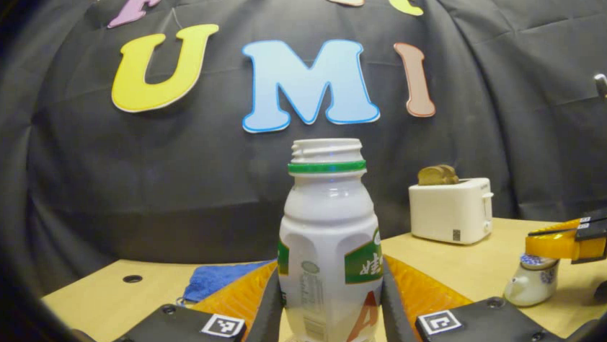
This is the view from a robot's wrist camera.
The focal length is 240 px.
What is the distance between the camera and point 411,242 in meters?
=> 0.575 meters
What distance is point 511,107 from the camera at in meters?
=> 0.610 meters
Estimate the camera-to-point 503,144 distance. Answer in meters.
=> 0.667 meters
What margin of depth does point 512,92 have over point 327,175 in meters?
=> 0.498 meters
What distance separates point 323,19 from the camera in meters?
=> 0.661 meters
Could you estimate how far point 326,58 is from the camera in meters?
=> 0.632 meters
